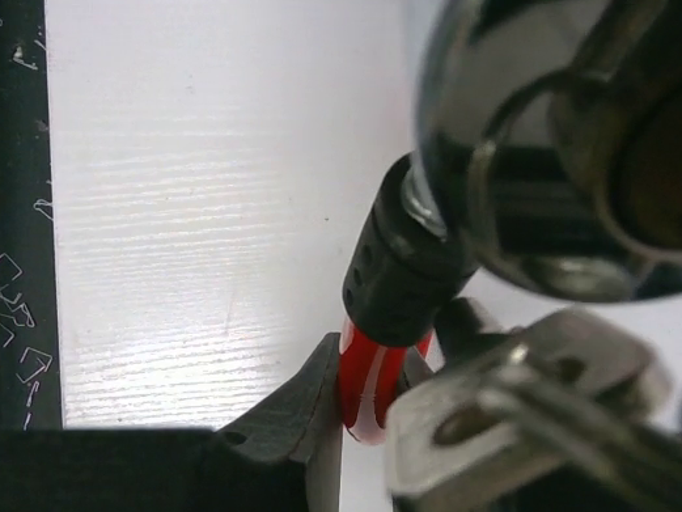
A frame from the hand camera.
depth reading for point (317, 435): 78 millimeters.
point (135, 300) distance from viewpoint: 243 millimeters.
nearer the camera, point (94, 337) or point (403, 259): Point (403, 259).
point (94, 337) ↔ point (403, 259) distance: 205 millimeters.
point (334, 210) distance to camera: 255 millimeters.
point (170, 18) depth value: 264 millimeters.
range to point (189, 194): 252 millimeters.
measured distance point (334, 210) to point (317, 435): 184 millimeters.
